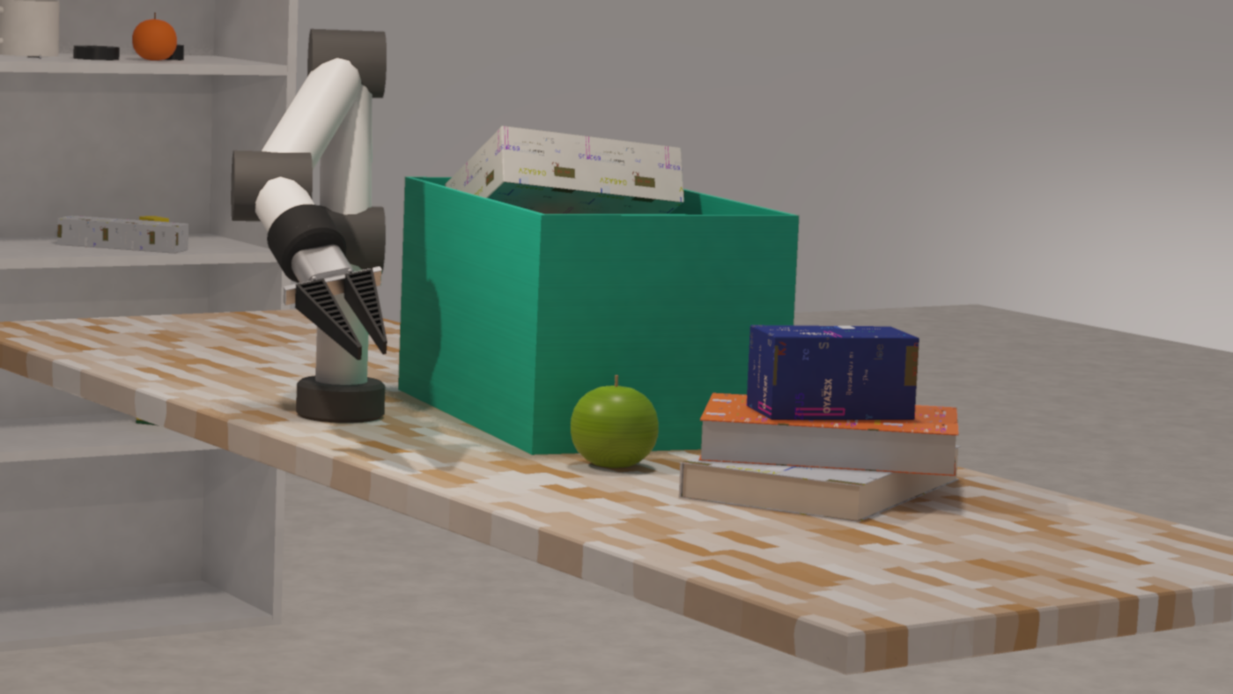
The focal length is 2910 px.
Q1. Estimate the distance from the camera to the spot at pixel (390, 329).
A1. 3.44 m.

Q2. Is the separation between the box located at (573, 173) and the camera under 1.5 m? Write 1 for yes and 0 for no.
A2. 0

Q3. Determine whether the spot at pixel (640, 638) or the spot at pixel (481, 346) is closer to the camera.
A3. The spot at pixel (481, 346).

Q4. which of the spot at pixel (981, 387) and the spot at pixel (690, 328) does the camera see from farther away
A4. The spot at pixel (981, 387).

Q5. What distance is the book located at (830, 439) from the camera at?
A5. 2.47 m.

Q6. what depth is the spot at pixel (627, 269) at
A6. 2.66 m.

Q7. Is the spot at pixel (870, 415) more than 1.8 m from where the picture was taken? Write 1 for yes and 0 for no.
A7. 1

